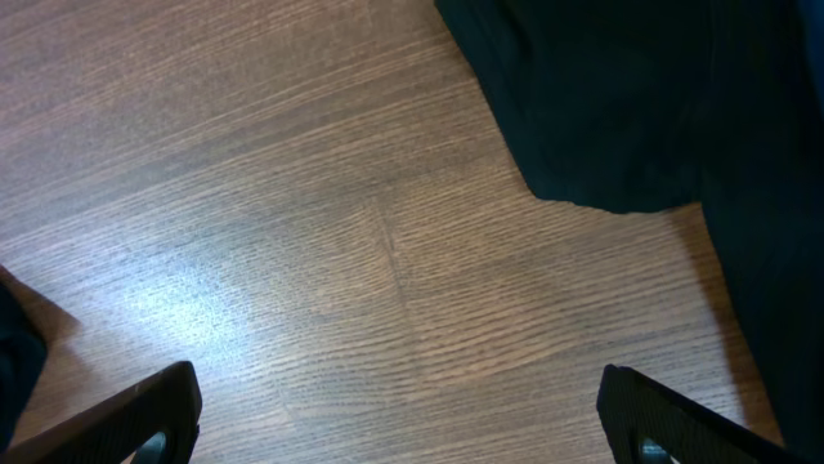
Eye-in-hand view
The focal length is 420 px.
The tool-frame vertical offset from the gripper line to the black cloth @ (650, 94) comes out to 5.0 cm up.
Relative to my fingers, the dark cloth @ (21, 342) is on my left.
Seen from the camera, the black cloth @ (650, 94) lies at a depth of 18.1 cm.
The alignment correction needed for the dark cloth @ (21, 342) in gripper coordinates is 22.5 cm left and 8.8 cm down.
